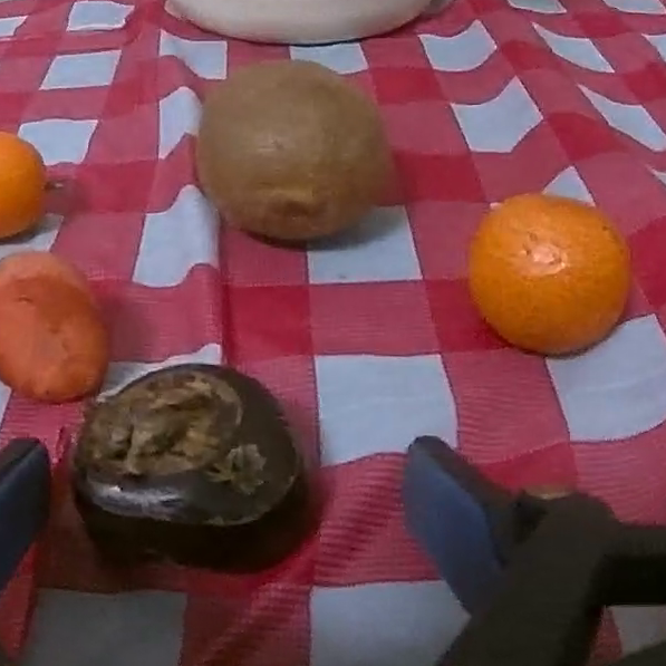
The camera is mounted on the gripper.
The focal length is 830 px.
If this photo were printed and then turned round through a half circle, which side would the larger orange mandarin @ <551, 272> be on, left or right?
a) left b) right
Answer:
a)
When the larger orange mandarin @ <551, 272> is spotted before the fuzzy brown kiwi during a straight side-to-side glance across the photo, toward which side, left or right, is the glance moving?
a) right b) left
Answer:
b)
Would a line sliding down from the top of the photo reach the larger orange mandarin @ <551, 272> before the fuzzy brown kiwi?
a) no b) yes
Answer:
a)
